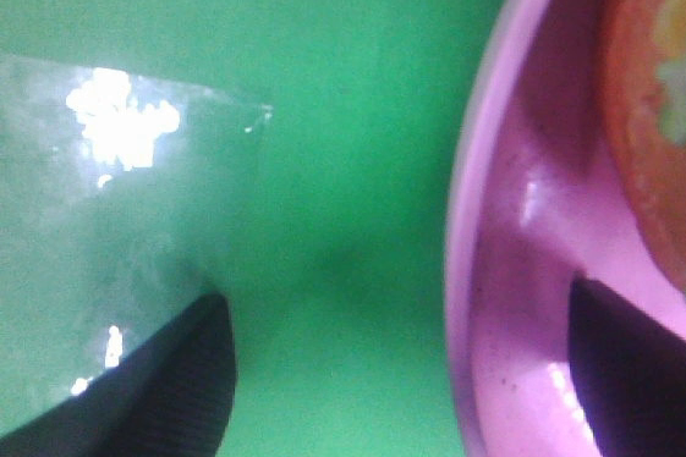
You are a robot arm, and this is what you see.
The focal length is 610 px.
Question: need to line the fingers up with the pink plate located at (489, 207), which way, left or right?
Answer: right

